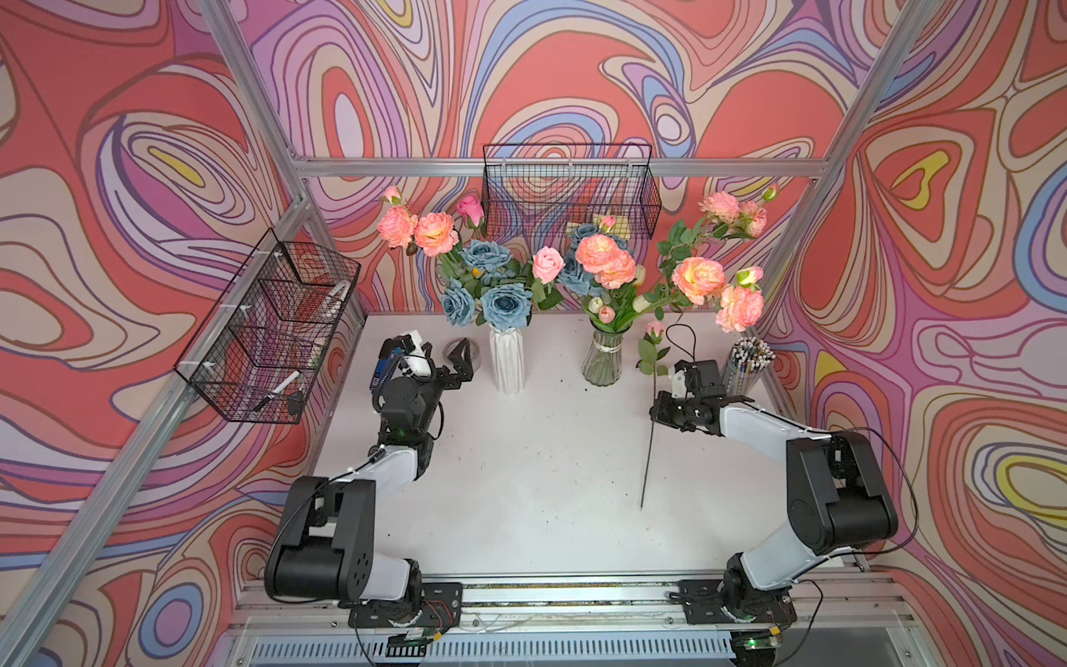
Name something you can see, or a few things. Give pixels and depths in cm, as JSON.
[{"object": "clear glass vase", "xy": [602, 364], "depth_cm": 102.0}]
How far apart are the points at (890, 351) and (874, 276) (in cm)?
15.2
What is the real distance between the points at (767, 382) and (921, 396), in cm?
38.7
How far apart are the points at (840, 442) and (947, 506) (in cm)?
35.6
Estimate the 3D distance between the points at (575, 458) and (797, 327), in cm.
67.3
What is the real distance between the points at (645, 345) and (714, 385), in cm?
28.6
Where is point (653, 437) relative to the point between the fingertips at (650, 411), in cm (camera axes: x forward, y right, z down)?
-3.5, -0.3, 5.3
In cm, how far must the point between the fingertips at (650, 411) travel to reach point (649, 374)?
9.6
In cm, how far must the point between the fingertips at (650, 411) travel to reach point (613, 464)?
15.3
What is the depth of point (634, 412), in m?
1.017
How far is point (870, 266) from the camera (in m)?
0.818
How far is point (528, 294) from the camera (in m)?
0.745
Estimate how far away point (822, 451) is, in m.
0.486
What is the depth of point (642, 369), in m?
1.013
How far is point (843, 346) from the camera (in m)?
0.895
